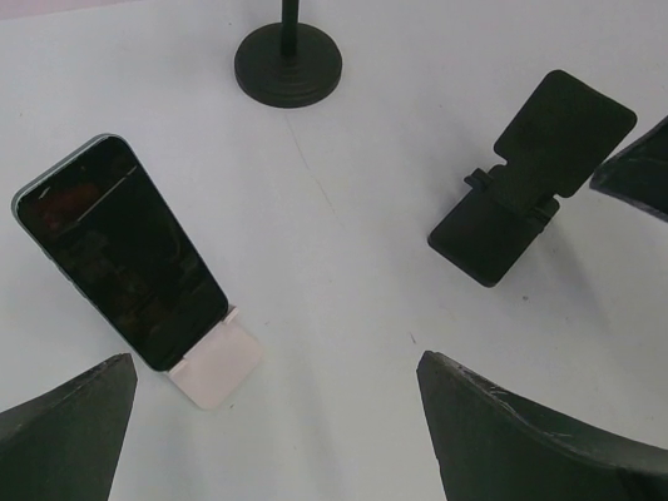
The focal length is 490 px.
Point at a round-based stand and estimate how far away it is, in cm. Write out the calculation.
Pixel: (282, 82)
Edges: (234, 65), (341, 65)
Size in pixels = 341 − 234 = 107 px
True size ≈ 11.0 cm
Depth = focal length × true size ÷ size in pixels = 490 × 11.0 ÷ 107 = 50.4 cm
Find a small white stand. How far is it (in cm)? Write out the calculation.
Pixel: (218, 363)
Edges: (188, 395), (247, 334)
Size in pixels = √((247 − 188)² + (395 − 334)²) = 85 px
True size ≈ 6.6 cm
Depth = focal length × true size ÷ size in pixels = 490 × 6.6 ÷ 85 = 38.0 cm
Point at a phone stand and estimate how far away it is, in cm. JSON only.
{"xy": [569, 125], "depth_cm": 34.6}
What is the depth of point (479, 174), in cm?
38.2
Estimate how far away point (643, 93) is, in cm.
50.4
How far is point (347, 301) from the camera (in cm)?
40.7
